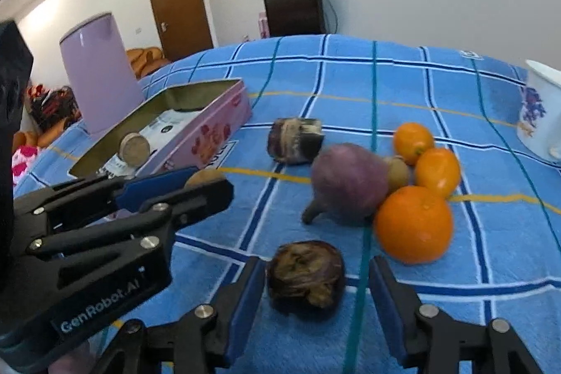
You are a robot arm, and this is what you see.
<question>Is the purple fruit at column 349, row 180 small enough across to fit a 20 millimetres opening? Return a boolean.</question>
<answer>False</answer>
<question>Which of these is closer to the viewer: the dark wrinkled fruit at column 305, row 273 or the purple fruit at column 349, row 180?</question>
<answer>The dark wrinkled fruit.</answer>
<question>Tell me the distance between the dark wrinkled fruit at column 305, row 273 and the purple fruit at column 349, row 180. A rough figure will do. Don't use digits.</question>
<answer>Fifty-eight millimetres.</answer>
